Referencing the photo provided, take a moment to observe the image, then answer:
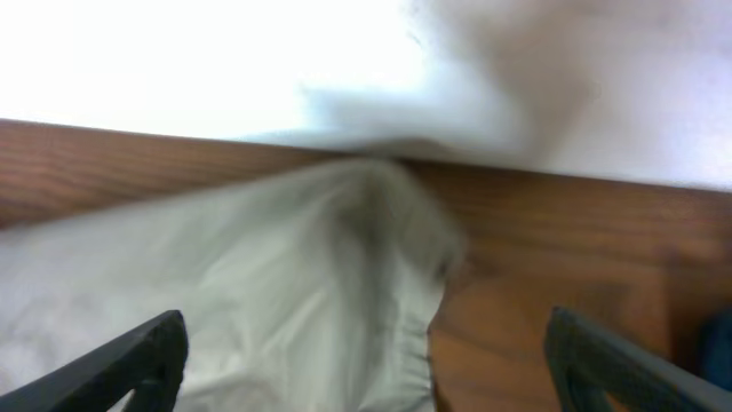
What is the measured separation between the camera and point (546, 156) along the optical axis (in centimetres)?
21.4

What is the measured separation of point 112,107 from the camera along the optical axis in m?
0.225

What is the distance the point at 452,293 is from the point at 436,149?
8.7cm

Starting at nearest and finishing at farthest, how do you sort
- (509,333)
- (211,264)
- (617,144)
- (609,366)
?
(609,366)
(617,144)
(509,333)
(211,264)

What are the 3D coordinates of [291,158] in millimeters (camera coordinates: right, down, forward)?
(-48, -31, 251)

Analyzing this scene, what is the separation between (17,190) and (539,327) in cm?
35.6

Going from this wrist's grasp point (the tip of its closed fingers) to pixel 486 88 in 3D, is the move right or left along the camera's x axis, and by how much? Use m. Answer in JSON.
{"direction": "right", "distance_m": 0.054}

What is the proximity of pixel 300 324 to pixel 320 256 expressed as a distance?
42 millimetres

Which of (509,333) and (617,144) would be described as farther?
(509,333)

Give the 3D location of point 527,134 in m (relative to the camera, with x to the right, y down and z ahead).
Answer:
(0.086, -0.037, 0.194)

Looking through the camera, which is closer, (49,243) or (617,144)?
(617,144)

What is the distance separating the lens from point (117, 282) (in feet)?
0.771

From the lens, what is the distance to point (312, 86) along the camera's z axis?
17.6 cm

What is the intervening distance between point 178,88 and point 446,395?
8.68 inches

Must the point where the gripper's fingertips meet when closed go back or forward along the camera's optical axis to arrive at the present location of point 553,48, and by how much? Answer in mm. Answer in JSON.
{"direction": "forward", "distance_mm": 38}

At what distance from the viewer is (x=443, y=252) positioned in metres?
0.227

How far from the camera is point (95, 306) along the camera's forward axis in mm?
232

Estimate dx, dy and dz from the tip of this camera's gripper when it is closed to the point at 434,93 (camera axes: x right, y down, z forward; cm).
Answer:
(3.3, -8.5, 7.4)

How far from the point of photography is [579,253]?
22.1 cm

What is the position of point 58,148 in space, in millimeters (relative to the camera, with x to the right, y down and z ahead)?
(-219, -41, 265)

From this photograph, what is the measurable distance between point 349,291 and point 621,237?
0.167 meters

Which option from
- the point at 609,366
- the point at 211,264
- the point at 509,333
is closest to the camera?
the point at 609,366

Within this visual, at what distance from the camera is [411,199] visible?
23.7cm

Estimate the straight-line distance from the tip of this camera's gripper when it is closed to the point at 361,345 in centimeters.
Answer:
12.9

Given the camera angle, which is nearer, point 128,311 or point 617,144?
point 617,144

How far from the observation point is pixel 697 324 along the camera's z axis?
0.206 meters

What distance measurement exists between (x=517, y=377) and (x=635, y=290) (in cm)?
8.6
